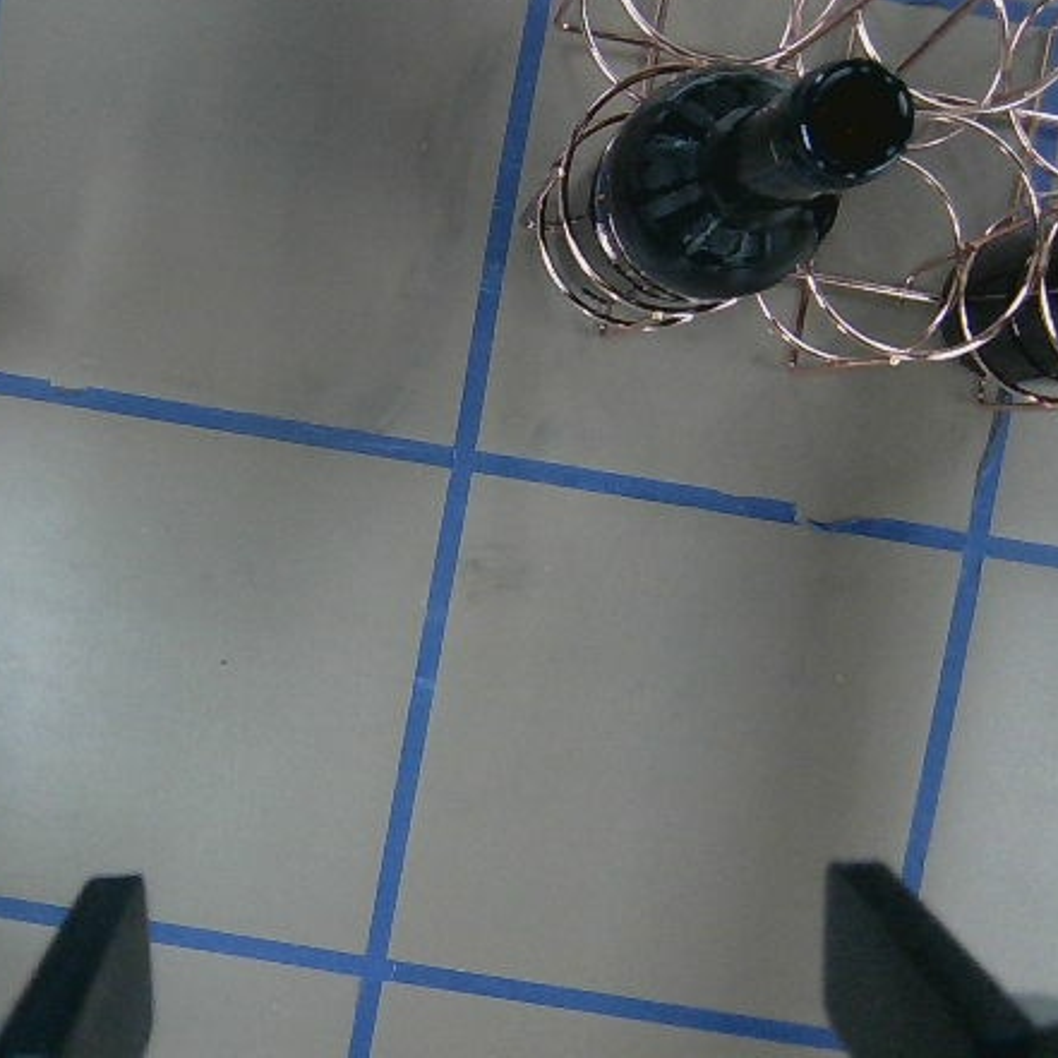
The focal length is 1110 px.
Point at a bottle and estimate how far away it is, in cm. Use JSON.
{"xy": [723, 171], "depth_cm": 31.1}
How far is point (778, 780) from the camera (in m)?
0.512
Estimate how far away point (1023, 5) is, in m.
0.498
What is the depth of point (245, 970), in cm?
51.5
